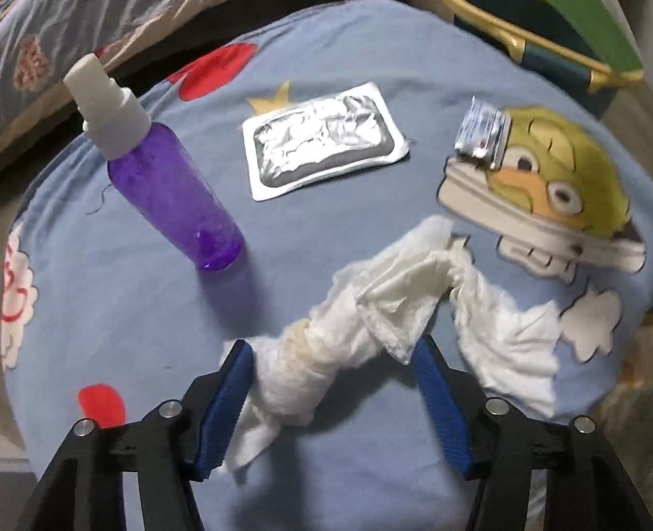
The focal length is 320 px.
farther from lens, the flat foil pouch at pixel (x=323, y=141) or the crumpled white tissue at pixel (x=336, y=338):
the flat foil pouch
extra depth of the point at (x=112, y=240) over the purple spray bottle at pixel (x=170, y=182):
78 millimeters
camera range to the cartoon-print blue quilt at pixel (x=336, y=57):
233 millimeters
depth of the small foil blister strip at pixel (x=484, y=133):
172 millimeters
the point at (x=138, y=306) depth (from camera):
165 millimeters
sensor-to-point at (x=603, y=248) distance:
134 millimeters
